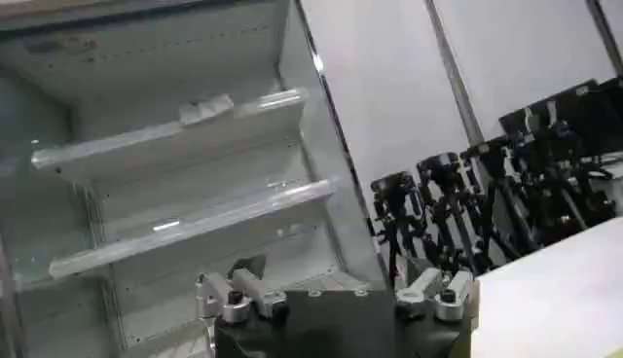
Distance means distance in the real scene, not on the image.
The direct distance between the point at (36, 43) and the point at (257, 37) works out to 72 cm.
The point at (139, 183) appears at a camera distance of 133 cm.
The point at (307, 182) and the point at (398, 247) are 49 cm apart.
Between the point at (18, 201) and the point at (398, 247), the one lying at greater depth is the point at (398, 247).
The Euclidean distance from the point at (139, 183) to the point at (443, 121) measures 162 cm.
Weighing the point at (443, 121) against the point at (257, 37) for camera distance, the nearer is the point at (257, 37).
